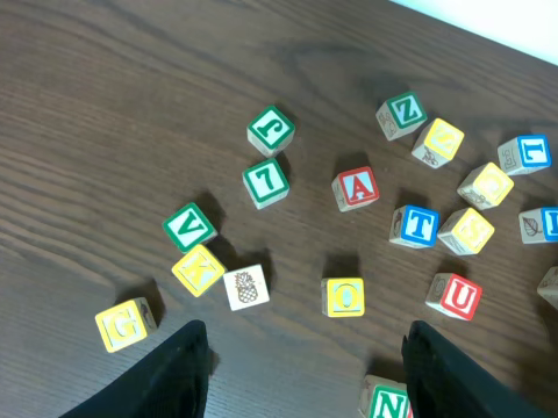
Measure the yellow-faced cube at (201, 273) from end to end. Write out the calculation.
Physical span ~ 3.1 cm
Endpoints: (185, 255), (212, 285)
Apparent span = sqrt((212 - 185)**2 + (285 - 255)**2) = 40 px
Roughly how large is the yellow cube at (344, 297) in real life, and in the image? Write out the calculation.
Physical span ~ 3.4 cm
Endpoints: (322, 297), (364, 297)
Apparent span = 364 - 322 = 42 px
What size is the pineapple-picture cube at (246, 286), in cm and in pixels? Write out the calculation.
Physical span ~ 3.0 cm
Endpoints: (227, 292), (265, 282)
Apparent span = sqrt((265 - 227)**2 + (292 - 282)**2) = 39 px
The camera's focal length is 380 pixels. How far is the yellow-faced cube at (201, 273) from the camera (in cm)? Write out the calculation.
Distance = focal length * physical span / apparent span = 380 * 3.1 / 40 = 29.4 cm
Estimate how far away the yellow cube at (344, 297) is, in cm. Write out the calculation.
Distance = focal length * physical span / apparent span = 380 * 3.4 / 42 = 30.8 cm
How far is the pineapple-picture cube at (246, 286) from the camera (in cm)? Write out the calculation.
Distance = focal length * physical span / apparent span = 380 * 3.0 / 39 = 29.2 cm
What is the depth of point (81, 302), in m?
0.31
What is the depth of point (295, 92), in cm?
35.8
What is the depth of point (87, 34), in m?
0.34
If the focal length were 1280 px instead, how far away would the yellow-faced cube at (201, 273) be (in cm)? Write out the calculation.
Distance = focal length * physical span / apparent span = 1280 * 3.1 / 40 = 99.2 cm
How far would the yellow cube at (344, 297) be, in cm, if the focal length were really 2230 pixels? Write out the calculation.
Distance = focal length * physical span / apparent span = 2230 * 3.4 / 42 = 180.5 cm
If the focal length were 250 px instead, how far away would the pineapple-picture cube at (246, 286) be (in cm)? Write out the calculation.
Distance = focal length * physical span / apparent span = 250 * 3.0 / 39 = 19.2 cm
